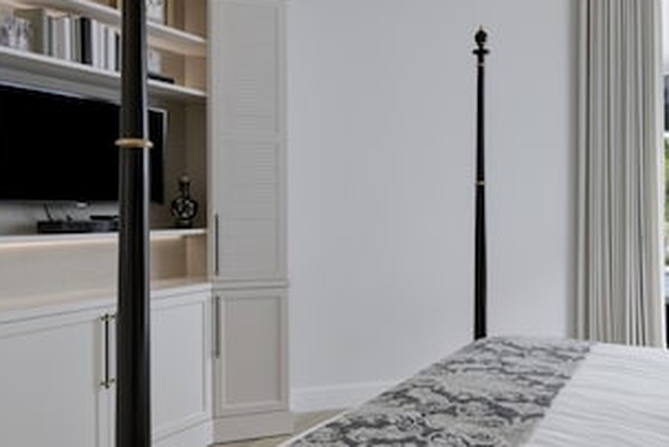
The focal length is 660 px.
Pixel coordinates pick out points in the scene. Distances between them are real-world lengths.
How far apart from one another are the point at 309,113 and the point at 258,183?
0.62 m

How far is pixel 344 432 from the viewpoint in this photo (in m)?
1.42

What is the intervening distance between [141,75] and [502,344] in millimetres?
1501

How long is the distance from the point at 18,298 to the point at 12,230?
33cm

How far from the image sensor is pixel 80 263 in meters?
3.20

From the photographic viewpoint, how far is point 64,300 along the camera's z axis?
9.06 feet

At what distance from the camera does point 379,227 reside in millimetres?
3928

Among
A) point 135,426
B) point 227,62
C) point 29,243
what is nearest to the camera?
point 135,426

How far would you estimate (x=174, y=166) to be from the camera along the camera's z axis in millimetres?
3660

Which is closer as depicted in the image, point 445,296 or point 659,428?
point 659,428

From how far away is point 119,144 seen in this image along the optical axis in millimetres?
1381

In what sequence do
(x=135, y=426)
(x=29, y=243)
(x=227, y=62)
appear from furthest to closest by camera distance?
(x=227, y=62)
(x=29, y=243)
(x=135, y=426)

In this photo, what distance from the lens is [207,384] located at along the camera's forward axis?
11.1ft

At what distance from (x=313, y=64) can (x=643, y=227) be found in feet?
7.21

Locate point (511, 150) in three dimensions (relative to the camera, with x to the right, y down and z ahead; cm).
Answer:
(112, -46, 398)

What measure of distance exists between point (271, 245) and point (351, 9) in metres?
1.49

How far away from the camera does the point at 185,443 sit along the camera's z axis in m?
3.25

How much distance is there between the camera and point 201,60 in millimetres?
3674

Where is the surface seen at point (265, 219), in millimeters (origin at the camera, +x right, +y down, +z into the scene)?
(-335, -24, 3476)

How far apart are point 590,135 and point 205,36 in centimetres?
233

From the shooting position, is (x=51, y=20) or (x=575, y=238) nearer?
(x=51, y=20)

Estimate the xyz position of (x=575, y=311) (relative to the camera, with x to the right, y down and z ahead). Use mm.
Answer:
(1549, 565, 4017)
